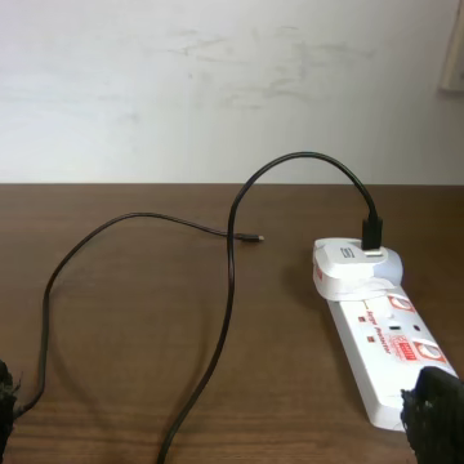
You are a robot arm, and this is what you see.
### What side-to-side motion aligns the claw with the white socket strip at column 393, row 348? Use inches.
Right 5.1 inches.

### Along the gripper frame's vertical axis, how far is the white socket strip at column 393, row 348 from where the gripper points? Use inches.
Down 5.2 inches.

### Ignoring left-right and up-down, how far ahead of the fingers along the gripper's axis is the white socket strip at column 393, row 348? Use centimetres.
17.0 centimetres.

